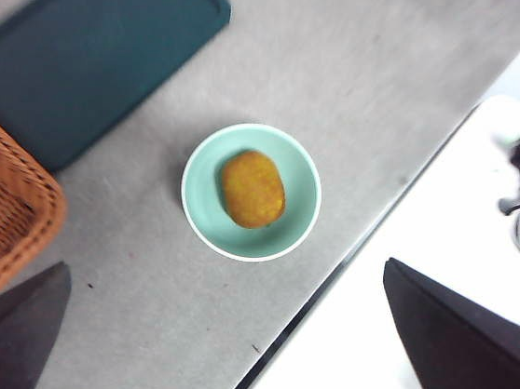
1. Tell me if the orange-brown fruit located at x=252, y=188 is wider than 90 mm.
No.
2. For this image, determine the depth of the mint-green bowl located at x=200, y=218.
39.4 cm.
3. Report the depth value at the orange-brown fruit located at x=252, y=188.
37.3 cm.
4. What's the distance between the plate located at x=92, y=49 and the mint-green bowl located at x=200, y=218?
21.1 cm.
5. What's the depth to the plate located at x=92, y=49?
44.2 cm.
